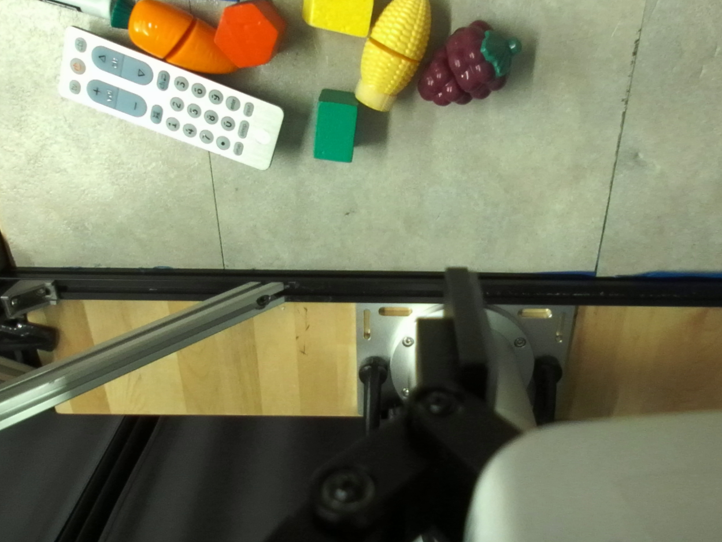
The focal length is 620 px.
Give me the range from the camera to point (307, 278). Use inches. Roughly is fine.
Depth: 20 inches.

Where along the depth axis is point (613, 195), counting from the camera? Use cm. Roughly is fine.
Roughly 47 centimeters from the viewpoint.

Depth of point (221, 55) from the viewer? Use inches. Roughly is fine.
Point (221, 55) sits about 16 inches away.

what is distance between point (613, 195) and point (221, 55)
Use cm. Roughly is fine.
I'd say 30 centimeters.

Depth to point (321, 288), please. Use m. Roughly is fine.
0.51 meters, roughly.

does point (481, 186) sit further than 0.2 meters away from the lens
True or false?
True.

